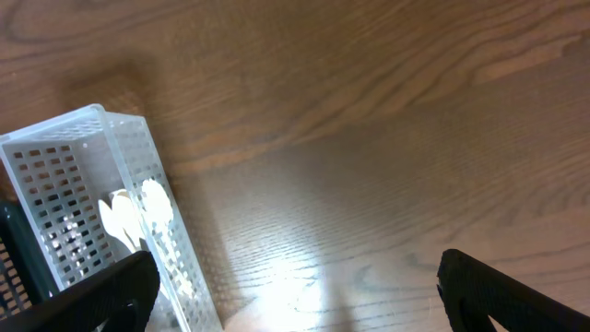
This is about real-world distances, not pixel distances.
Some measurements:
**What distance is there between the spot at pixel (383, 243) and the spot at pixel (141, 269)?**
Around 344 millimeters

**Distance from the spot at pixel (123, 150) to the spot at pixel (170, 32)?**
Around 157 millimeters

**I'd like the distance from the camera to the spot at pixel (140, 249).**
Around 393 millimeters

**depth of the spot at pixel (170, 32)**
Around 359 millimeters

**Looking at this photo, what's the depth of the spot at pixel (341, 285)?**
Around 395 millimeters

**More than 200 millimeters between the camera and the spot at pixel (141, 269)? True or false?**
False

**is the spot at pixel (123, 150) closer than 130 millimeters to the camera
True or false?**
False

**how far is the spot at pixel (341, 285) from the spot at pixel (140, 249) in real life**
Around 270 millimeters

